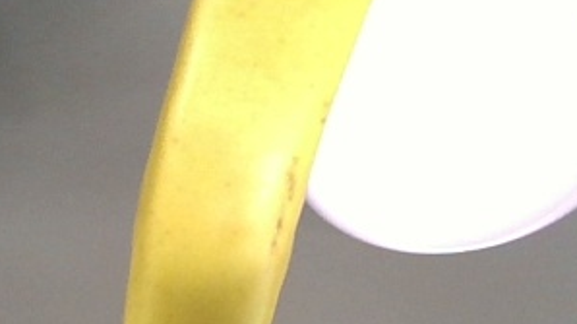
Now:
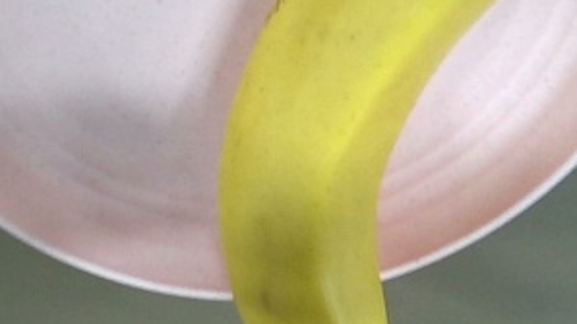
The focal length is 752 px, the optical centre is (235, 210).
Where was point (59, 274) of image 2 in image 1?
[341, 257]
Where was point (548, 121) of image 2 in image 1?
out of view
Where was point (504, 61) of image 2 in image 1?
out of view
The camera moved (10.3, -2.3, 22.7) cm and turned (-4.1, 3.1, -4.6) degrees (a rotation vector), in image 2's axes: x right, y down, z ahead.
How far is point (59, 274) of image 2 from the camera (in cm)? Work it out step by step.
Match in image 1: (341, 257)
Lens distortion: small
With the camera's turn undone = (341, 257) rotated by (4.1, -3.1, 4.6) degrees = (298, 210)
Shift in x = 298 − 59 = 239 px
Pixels from centre = 298 − 235 = 63 px
Depth = (focal length × move right − pixels from centre × move ahead) ÷ shift = (752 × 10.3 − 63 × 22.7) ÷ 239 = (7745.6 − 1430.1) ÷ 239 = 6315.5 ÷ 239 = 26.4 cm
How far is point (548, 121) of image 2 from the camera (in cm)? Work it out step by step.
Match in image 1: out of view, so can't triangulate
Depth by eye ≈ 19.6 cm
